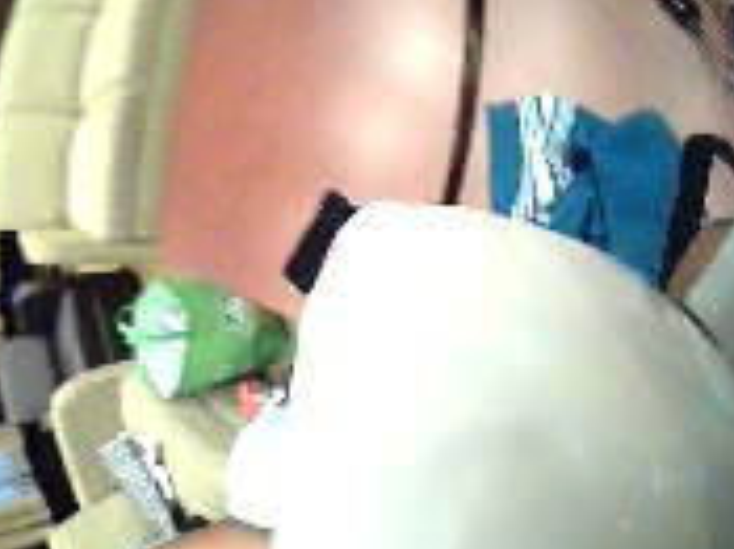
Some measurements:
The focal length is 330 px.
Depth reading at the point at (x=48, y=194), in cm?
94.9
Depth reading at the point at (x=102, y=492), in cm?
71.6
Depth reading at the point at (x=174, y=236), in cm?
64.6
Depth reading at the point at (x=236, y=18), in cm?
52.9
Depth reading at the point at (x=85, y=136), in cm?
89.7
